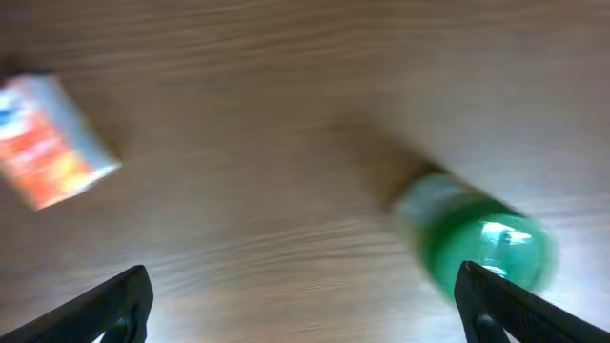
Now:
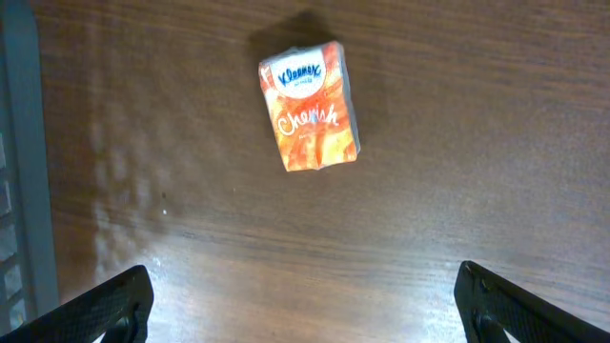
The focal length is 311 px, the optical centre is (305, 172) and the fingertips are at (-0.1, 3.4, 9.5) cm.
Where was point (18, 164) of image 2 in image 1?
out of view
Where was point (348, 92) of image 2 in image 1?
[67, 116]
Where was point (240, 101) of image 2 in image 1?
out of view
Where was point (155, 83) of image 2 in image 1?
out of view
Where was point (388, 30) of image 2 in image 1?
[84, 51]
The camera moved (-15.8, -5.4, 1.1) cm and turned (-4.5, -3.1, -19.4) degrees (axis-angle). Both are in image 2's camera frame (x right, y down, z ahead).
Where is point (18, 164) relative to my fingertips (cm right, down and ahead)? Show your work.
In image 1: out of view, so can't triangulate
Depth ≈ 23.3 cm
Right of the camera ≈ -21.8 cm
Down from the camera ≈ -0.6 cm
Offset = (right, down, depth) - fingertips = (-21.8, -0.6, 23.3) - (-0.1, 3.4, 9.5) = (-21.7, -4.0, 13.8) cm
Would the fingertips close on that exact spot? no
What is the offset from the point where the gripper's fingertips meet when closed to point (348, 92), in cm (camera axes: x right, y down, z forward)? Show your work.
In image 1: (67, 116)
Lens distortion: small
Corrected for the turn = (67, 116) rotated by (4.5, 3.1, 19.4) degrees = (122, 20)
Disparity in x = 122 - 348 = -226 px
Pixels from centre = 122 - 305 = -183 px
Depth = (focal length × move right - pixels from centre × move ahead) / disparity = (311 × (-15.8) - (-183) × 1.1) / (-226) = (-4913.8 - (-201.3)) / (-226) = -4712.5 / (-226) = 20.9 cm
Right of the camera = (x - centre x) × depth / focal length = (348 - 305) × 20.9 / 311 = 2.9 cm
Down from the camera = (y - centre y) × depth / focal length = (92 - 172) × 20.9 / 311 = -5.4 cm
Offset = (right, down, depth) - fingertips = (2.9, -5.4, 20.9) - (-0.1, 3.4, 9.5) = (3.0, -8.8, 11.4) cm
Would the fingertips close on that exact spot? no
